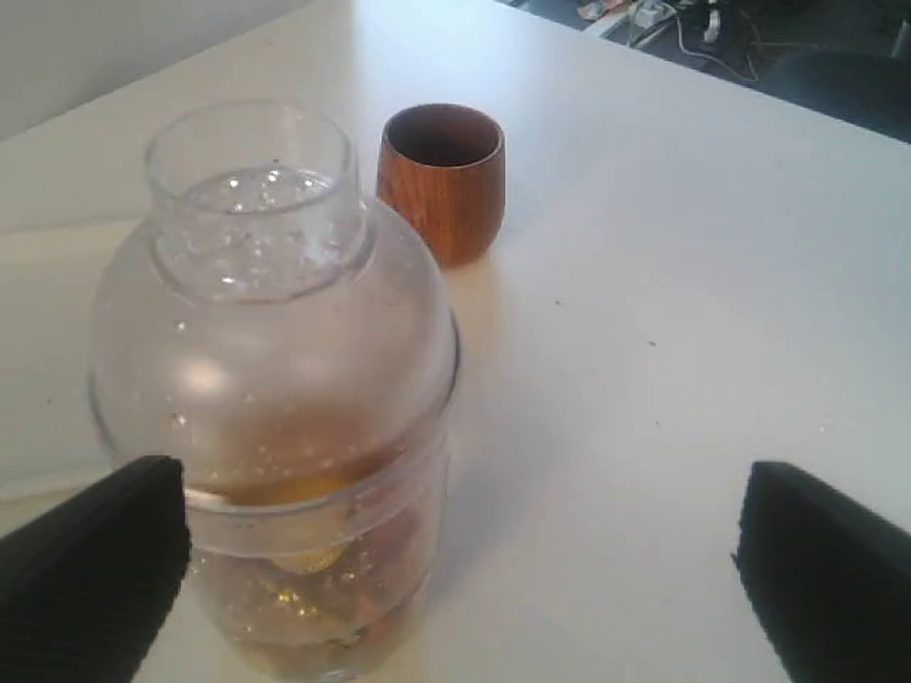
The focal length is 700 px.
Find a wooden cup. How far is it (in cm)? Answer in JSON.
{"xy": [441, 177], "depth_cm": 36.4}
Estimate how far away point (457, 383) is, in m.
0.350
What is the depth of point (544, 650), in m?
0.276
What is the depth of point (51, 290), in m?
0.394
